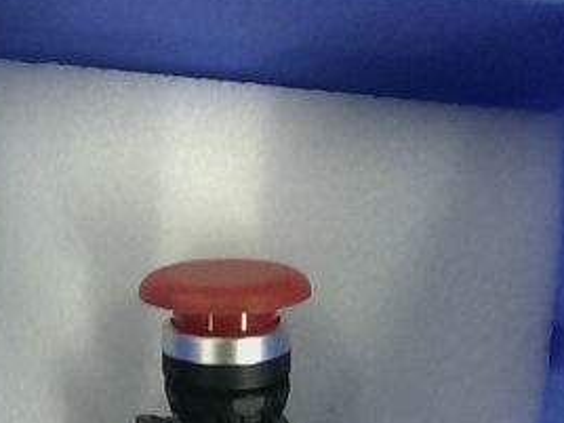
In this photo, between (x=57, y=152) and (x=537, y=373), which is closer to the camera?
(x=57, y=152)

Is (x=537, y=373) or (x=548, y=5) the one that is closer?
(x=548, y=5)

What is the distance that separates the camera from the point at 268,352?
21.4 centimetres

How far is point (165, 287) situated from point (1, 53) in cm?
6.9

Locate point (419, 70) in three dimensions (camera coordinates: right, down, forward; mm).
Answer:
(32, -33, 235)

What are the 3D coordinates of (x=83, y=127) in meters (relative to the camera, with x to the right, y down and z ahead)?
(-0.048, -0.020, 0.234)

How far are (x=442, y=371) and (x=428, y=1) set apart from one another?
9.4 centimetres

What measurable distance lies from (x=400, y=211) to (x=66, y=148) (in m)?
0.084

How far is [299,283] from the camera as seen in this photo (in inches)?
9.03

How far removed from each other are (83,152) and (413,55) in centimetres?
8.1

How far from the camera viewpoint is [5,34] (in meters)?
0.221

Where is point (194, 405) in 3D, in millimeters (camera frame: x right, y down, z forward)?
(-19, 43, 214)

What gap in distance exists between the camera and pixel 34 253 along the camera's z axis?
0.765 ft

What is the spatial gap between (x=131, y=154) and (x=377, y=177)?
6.1 cm

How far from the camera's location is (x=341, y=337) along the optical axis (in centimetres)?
24.7

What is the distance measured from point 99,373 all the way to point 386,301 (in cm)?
7.4

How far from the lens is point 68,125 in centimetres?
23.3

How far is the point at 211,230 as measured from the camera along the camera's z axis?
0.240 meters

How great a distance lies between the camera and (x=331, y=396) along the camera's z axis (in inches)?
9.73

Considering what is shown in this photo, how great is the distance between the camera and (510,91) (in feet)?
0.802
